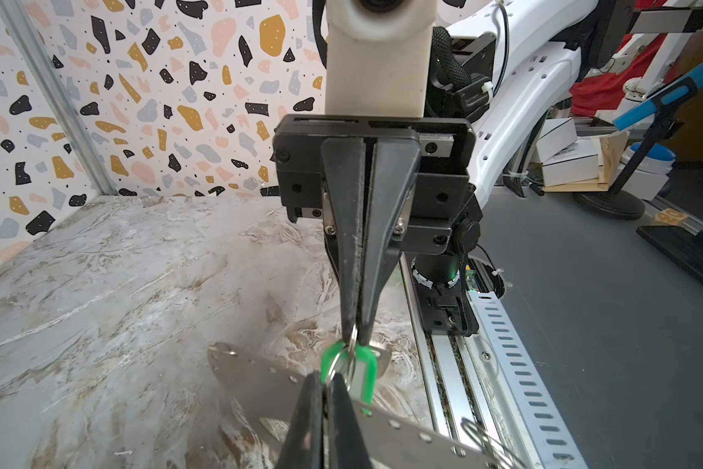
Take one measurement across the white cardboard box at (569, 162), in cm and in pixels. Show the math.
Actual span ≈ 7.2 cm
Edge pixels: (567, 147), (573, 181)
Apparent span = √((573 − 567)² + (181 − 147)²) = 35 px
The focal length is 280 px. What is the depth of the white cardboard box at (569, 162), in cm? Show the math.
Distance from the camera = focal length × actual span / apparent span = 280 × 7.2 / 35 = 57.6 cm
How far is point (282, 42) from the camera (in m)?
0.561
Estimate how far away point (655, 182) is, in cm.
55.0
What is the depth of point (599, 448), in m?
0.270
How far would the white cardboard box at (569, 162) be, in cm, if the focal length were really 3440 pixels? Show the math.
Distance from the camera = focal length × actual span / apparent span = 3440 × 7.2 / 35 = 707.7 cm
